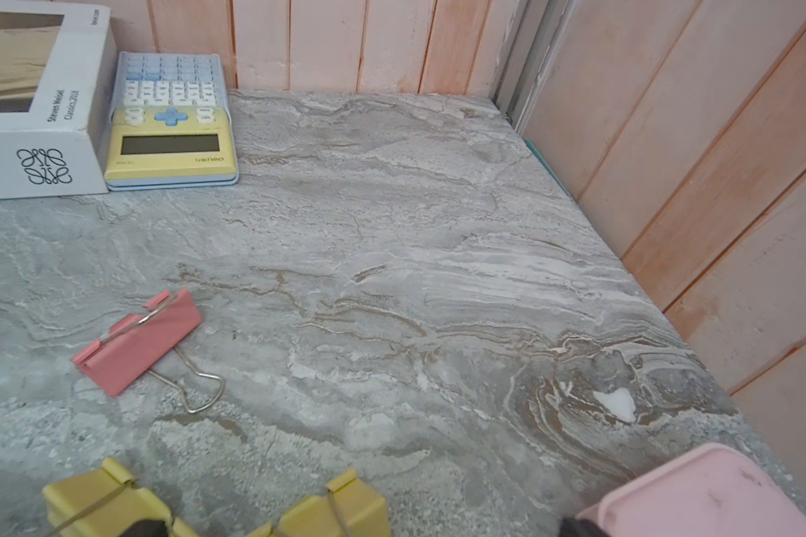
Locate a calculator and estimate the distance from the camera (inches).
(170, 120), 11.8 inches
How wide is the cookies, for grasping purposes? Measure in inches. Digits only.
not in frame
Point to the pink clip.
(140, 349)
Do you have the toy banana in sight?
nope
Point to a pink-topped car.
not found
